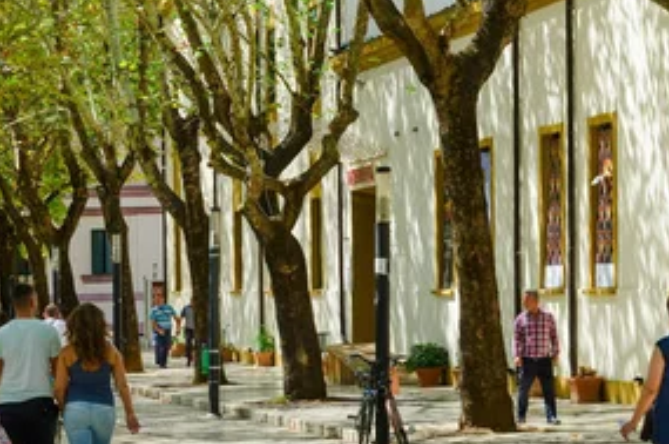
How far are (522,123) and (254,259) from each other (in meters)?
21.4

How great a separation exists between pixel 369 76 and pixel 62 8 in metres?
7.09

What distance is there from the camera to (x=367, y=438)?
25806 mm

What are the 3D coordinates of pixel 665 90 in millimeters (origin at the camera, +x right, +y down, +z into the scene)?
(4185, -1664, 31957)

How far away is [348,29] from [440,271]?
26.8ft

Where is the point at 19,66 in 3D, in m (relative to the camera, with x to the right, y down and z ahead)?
(-5.42, -2.67, 44.15)

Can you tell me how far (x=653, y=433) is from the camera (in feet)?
49.4

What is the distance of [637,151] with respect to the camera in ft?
109

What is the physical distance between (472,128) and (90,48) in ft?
55.8

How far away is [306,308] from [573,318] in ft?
14.1

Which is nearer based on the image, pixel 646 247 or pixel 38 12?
pixel 646 247

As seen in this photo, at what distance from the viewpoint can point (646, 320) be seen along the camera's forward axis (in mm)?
32831

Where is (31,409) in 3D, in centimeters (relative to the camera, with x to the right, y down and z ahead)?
(-221, 137, 1876)

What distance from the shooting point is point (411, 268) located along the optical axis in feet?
149

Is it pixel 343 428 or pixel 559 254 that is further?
pixel 559 254

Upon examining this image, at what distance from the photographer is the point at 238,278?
6137 centimetres

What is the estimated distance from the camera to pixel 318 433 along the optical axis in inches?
1239

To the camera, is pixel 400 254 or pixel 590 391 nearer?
pixel 590 391

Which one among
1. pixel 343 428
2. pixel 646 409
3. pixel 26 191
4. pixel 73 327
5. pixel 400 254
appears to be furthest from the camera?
pixel 26 191

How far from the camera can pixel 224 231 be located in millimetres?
63172

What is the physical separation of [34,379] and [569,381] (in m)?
17.2

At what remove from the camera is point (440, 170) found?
140 feet

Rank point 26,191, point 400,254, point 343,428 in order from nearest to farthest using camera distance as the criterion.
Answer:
point 343,428
point 400,254
point 26,191
